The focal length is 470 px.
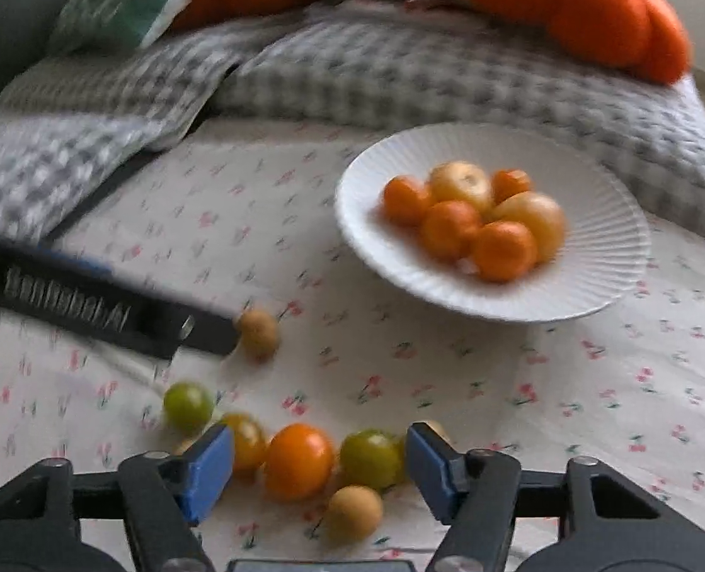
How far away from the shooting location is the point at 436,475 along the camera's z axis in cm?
9.5

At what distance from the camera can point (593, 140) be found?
36.3cm

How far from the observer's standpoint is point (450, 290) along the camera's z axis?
0.261 m

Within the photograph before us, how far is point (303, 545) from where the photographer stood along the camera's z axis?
0.195 meters

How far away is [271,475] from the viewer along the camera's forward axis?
0.206 metres

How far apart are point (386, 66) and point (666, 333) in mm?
344

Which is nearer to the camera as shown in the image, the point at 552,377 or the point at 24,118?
the point at 552,377

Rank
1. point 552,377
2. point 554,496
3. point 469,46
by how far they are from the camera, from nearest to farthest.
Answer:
point 554,496
point 552,377
point 469,46

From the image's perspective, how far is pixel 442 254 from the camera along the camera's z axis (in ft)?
0.949

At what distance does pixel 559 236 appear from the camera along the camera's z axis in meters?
0.285

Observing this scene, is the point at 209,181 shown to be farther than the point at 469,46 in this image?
No

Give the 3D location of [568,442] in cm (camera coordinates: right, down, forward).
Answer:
(12.0, 8.3, 22.7)

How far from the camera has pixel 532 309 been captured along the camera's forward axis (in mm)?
241

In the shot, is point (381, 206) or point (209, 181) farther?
point (209, 181)

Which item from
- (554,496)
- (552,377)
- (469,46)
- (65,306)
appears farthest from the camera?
(469,46)

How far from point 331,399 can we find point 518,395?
10.5 centimetres

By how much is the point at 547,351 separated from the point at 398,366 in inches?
3.67

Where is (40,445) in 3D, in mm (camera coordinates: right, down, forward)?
(-193, 96, 230)

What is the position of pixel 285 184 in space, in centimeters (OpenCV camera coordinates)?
(-5.7, -8.9, 39.8)

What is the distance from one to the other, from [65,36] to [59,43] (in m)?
0.048

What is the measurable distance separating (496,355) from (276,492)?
0.482 ft

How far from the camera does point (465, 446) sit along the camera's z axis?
227mm

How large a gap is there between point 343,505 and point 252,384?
3.81 inches
